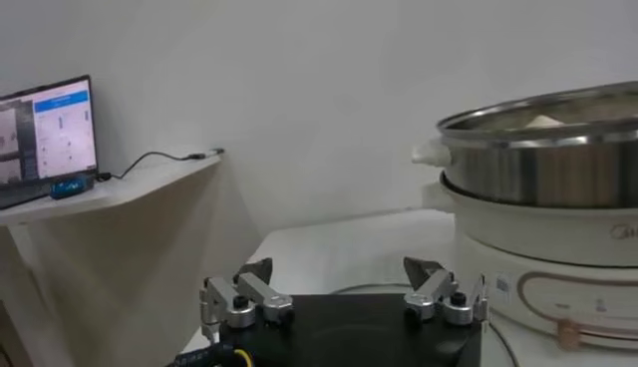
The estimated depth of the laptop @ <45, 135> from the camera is 80.3 centimeters.
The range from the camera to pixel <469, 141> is 33.7 centimeters.
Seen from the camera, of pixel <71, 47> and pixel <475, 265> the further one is pixel <71, 47>.
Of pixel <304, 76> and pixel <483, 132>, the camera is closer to pixel <483, 132>.
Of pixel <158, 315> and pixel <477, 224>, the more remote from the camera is pixel <158, 315>.
